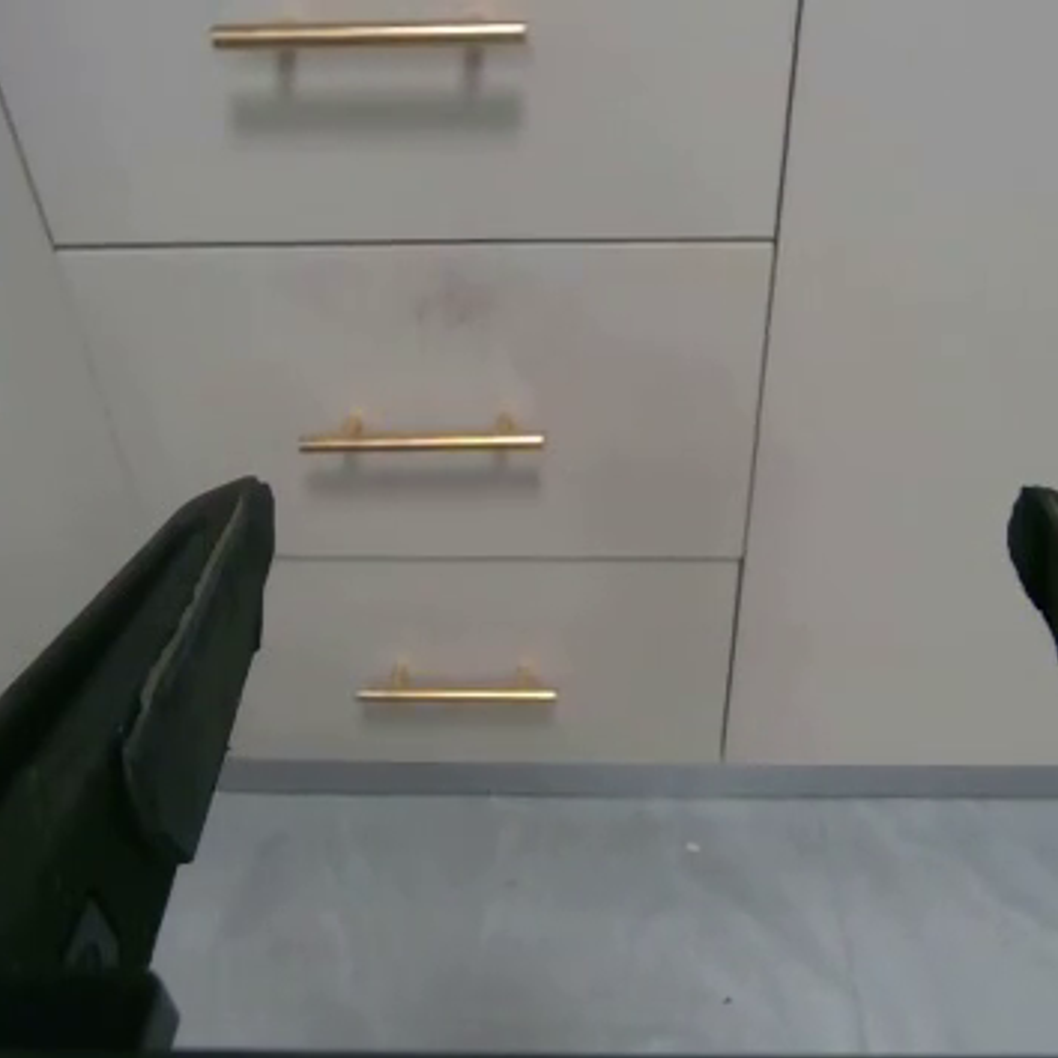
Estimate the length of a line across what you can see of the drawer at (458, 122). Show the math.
True span ≈ 40.1 cm
Edges: (16, 122), (781, 122)
Span in the image = 781 − 16 = 765 px
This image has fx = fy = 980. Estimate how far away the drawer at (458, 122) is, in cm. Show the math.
Distance = focal length × true span / span in the image = 980 × 40.1 / 765 = 51.4 cm
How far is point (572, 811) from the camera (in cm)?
83.8
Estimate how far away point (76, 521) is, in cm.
69.7
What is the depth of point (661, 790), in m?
0.851
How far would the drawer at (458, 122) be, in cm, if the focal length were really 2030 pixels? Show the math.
Distance = focal length × true span / span in the image = 2030 × 40.1 / 765 = 106.4 cm
